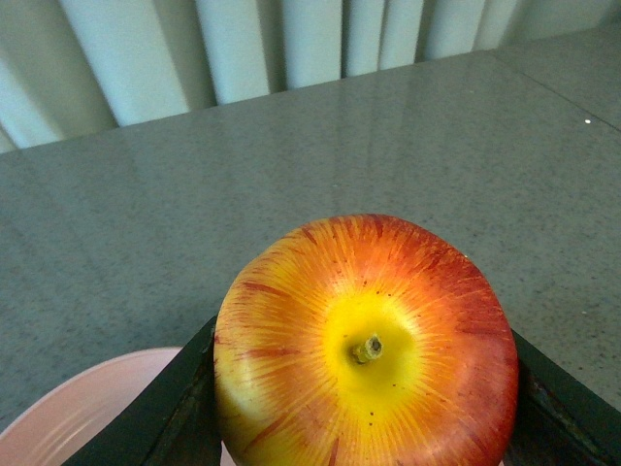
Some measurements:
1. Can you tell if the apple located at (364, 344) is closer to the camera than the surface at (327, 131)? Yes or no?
Yes
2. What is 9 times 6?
It is 54.
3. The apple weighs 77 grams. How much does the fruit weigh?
It weighs 77 grams.
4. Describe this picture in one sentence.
A red and yellow apple is held close to the camera between dark gripper fingers, above a grey speckled surface with a pale pink round item at the lower left and a pale pleated curtain-like backdrop behind.
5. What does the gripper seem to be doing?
It seems to be picking up or moving an apple.
